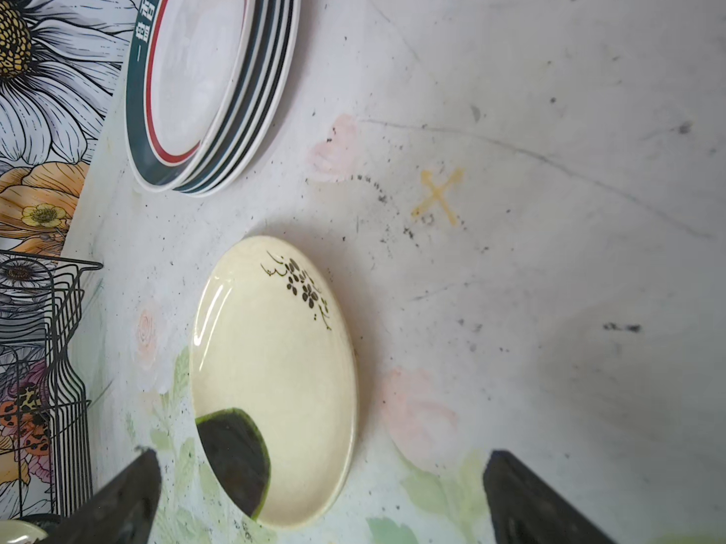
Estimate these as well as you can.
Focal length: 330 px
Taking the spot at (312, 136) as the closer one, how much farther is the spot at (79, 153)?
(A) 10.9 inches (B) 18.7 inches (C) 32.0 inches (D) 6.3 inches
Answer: A
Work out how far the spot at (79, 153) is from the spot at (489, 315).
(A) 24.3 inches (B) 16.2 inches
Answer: A
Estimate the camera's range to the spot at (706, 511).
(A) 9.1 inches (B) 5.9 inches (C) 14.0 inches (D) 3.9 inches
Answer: D
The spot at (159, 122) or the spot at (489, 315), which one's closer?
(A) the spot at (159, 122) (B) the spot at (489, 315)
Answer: B
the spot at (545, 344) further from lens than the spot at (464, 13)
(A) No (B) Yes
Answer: A
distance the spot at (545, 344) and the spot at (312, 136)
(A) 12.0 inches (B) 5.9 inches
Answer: B
